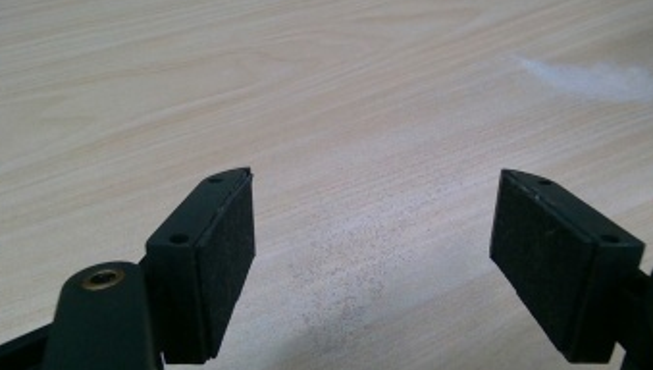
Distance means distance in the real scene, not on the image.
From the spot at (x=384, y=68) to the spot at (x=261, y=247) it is 107 mm.
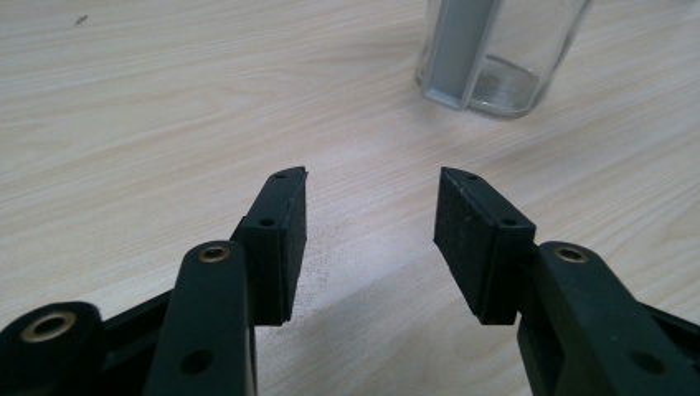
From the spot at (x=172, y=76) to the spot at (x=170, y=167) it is 80 mm.
